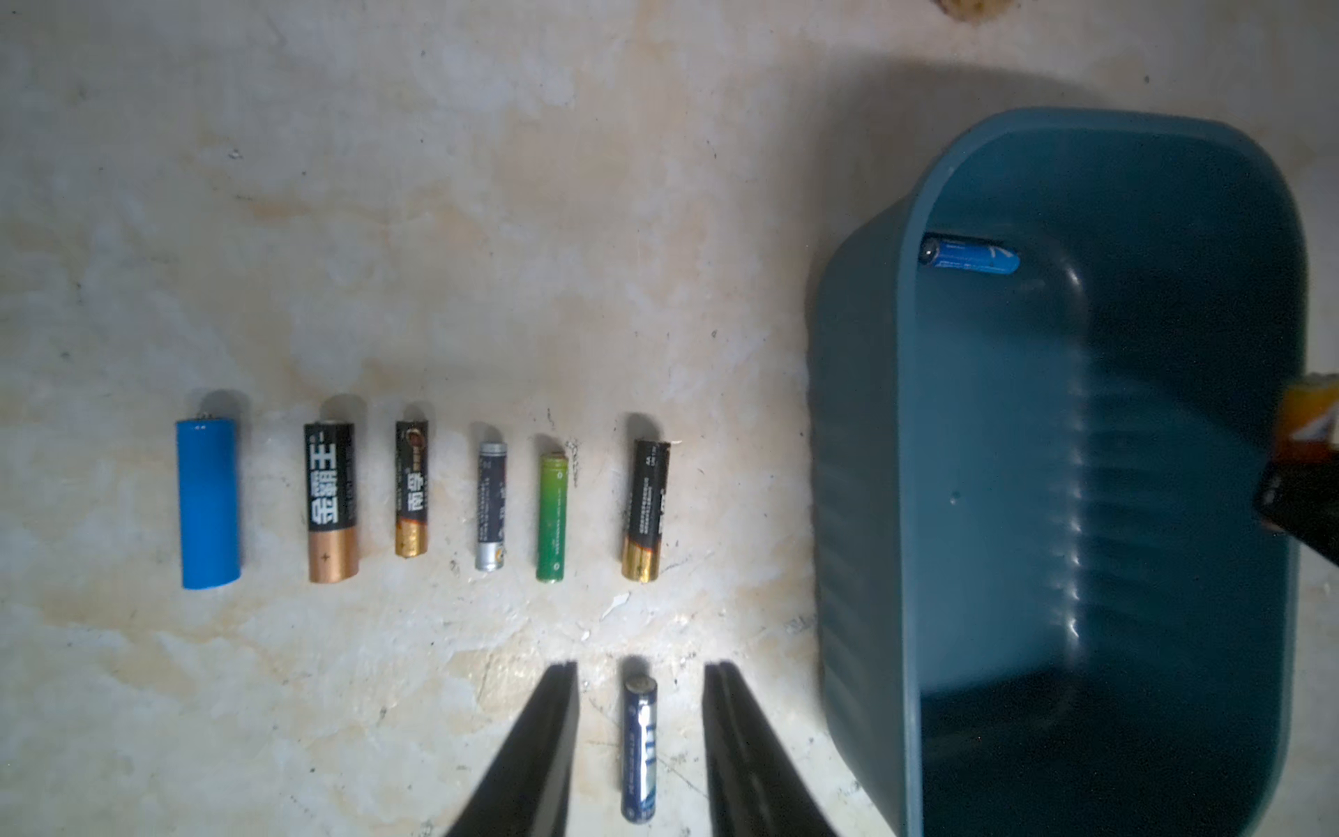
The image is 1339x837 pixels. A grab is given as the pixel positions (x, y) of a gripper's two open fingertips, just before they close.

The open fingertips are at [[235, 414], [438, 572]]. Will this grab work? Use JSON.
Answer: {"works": false, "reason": "blocked"}

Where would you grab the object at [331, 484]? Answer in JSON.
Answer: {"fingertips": [[336, 388], [342, 602]]}

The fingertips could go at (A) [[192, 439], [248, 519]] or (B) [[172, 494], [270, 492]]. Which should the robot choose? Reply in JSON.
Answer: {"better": "B", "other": "too_narrow"}

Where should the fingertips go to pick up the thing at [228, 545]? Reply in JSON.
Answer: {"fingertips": [[159, 497], [282, 493]]}

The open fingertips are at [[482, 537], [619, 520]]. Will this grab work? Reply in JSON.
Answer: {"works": false, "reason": "blocked"}

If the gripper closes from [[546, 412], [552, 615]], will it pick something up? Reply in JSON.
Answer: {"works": true}

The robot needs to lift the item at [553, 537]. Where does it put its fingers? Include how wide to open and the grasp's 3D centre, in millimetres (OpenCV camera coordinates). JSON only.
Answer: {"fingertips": [[545, 638], [554, 388]], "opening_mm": 87, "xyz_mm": [-38, 33, 172]}

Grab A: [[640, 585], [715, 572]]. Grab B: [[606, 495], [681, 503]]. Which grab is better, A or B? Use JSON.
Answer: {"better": "B", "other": "finger_hits_object"}

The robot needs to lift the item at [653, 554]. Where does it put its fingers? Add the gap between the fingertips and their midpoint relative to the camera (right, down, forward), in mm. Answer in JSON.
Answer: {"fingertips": [[598, 502], [687, 509]], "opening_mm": 35, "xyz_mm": [-4, 31, 178]}

